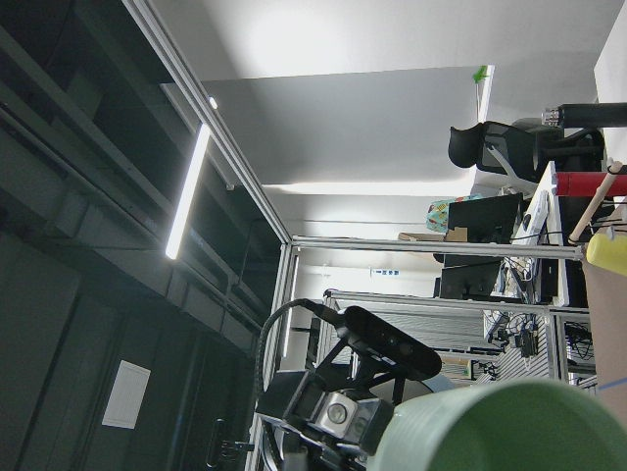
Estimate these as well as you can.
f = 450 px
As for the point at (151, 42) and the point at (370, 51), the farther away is the point at (370, 51).
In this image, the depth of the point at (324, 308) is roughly 0.36 metres.
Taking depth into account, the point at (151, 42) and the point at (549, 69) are 3.22 metres apart.
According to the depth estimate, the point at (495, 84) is 3.37 metres from the camera.
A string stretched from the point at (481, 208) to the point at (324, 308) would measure 1.95 metres.
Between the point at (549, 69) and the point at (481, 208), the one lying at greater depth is the point at (549, 69).
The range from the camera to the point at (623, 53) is 1.35 metres.
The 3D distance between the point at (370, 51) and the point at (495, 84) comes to 0.98 metres.
